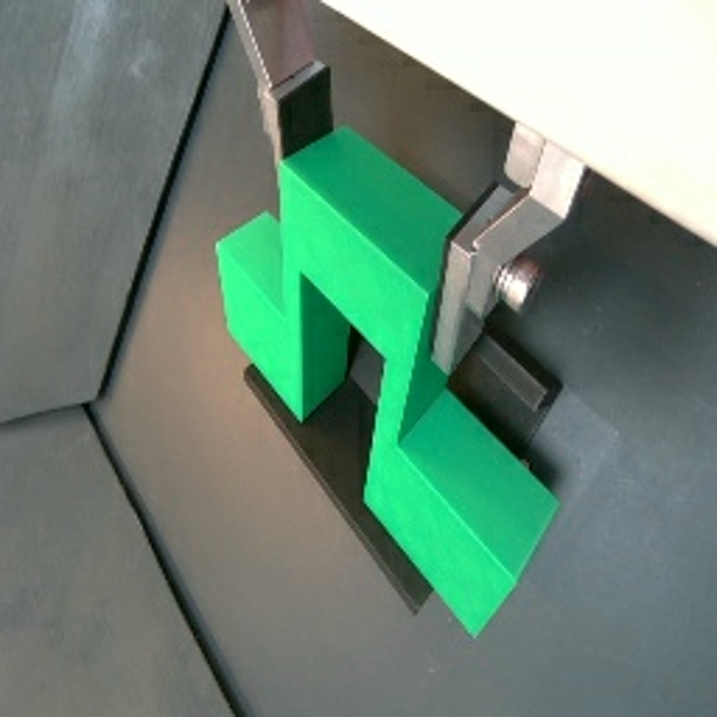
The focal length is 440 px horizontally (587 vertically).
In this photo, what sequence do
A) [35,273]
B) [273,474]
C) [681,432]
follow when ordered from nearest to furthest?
[681,432], [273,474], [35,273]

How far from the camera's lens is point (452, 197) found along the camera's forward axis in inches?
8.16

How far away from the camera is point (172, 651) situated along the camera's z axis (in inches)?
11.15

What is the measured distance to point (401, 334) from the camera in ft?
0.431

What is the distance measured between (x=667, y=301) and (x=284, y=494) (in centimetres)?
20.0

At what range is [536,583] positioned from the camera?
0.186m

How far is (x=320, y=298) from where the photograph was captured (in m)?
0.178

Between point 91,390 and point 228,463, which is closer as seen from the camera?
point 228,463

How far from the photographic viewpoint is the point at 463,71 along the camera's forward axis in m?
0.077

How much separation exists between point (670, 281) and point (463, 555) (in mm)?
110

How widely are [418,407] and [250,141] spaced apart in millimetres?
189

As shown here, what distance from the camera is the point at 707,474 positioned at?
0.156 metres

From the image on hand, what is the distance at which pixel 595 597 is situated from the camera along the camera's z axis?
0.174 metres

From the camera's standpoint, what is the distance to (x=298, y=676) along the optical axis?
0.251 metres

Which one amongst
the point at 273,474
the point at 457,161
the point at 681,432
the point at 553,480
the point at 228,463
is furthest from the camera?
the point at 228,463

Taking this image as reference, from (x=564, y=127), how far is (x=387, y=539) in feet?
0.480

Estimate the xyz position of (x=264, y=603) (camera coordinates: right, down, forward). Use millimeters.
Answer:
(-52, 112, 265)

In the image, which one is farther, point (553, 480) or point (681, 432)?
point (553, 480)

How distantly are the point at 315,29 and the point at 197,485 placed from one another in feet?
0.753

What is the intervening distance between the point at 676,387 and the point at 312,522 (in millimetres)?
178

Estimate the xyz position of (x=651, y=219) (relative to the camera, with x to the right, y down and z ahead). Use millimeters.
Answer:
(115, -40, 166)

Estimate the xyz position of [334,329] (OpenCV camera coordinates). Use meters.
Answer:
(-0.007, -0.010, 0.195)

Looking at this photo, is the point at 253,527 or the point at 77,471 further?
the point at 77,471
